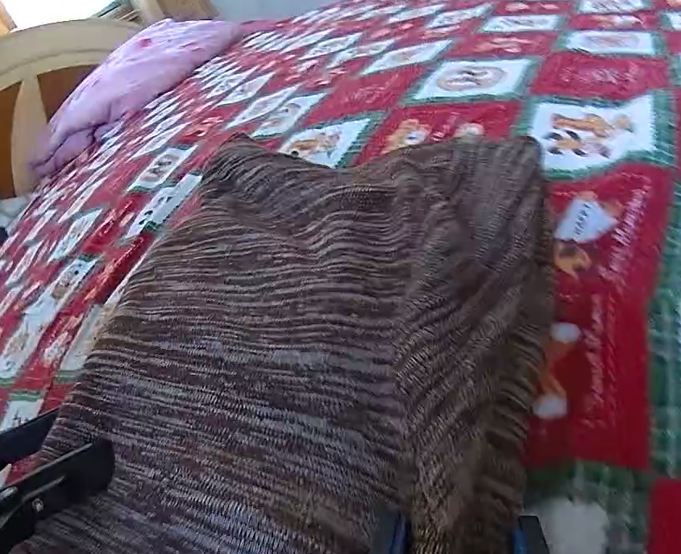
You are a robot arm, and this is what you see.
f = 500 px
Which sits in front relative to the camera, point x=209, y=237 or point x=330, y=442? point x=330, y=442
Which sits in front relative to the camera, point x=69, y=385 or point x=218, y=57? point x=69, y=385
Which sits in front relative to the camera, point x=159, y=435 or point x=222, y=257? point x=159, y=435
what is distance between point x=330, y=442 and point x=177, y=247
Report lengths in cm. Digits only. 14.9
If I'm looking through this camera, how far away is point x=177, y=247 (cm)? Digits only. 24.2
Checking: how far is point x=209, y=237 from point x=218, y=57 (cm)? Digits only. 116.2
